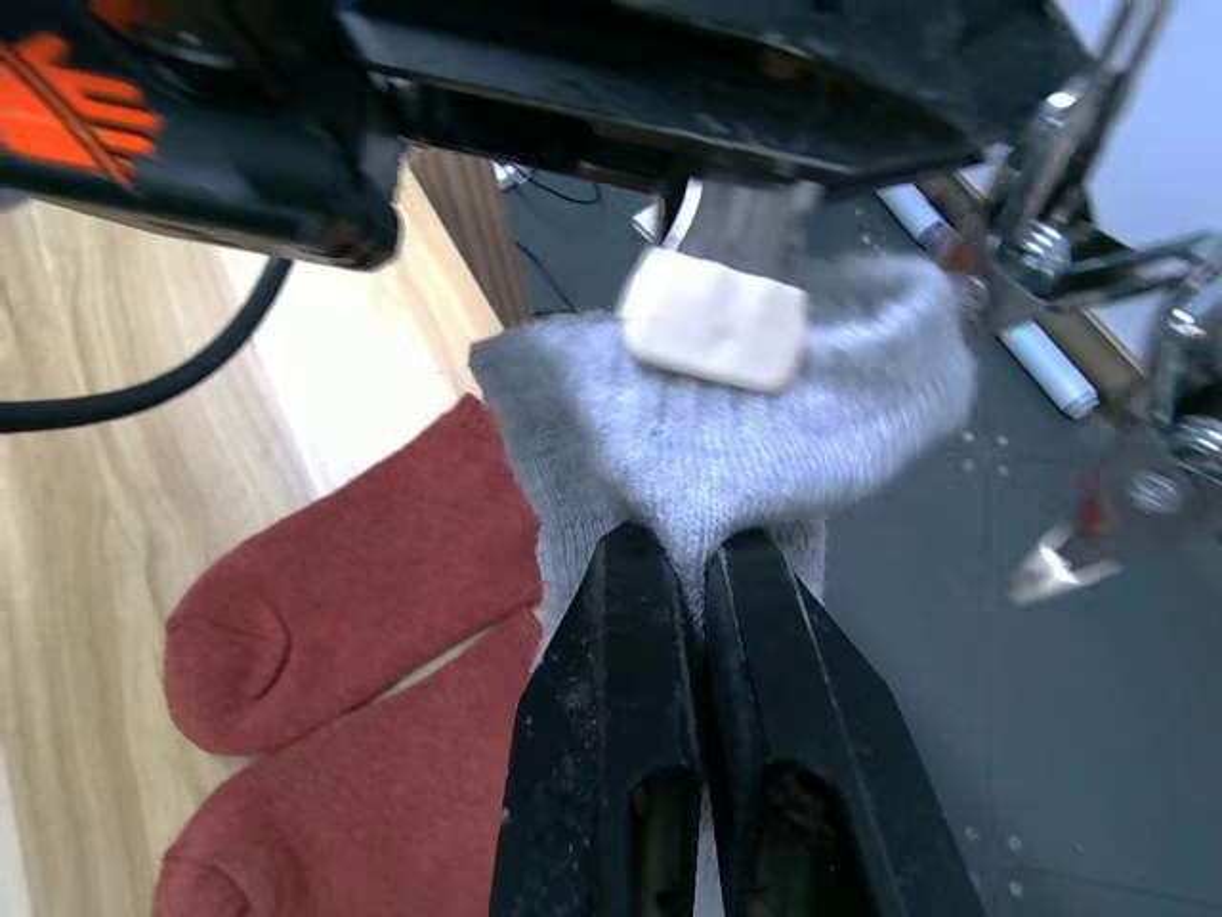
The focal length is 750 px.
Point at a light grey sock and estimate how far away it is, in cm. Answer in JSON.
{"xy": [762, 430], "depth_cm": 9.2}
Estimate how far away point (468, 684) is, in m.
0.263
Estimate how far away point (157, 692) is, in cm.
27.4
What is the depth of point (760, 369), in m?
0.090
